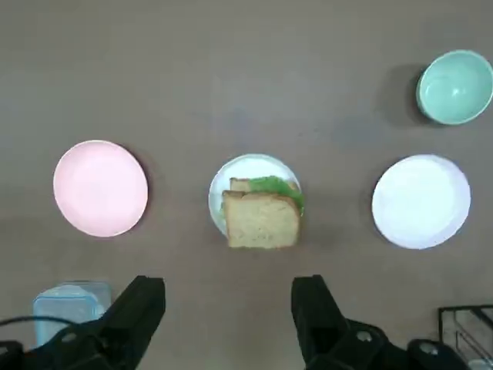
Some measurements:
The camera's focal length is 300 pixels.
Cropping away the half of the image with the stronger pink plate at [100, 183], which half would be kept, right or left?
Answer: right
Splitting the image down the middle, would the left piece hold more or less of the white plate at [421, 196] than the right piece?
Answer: less
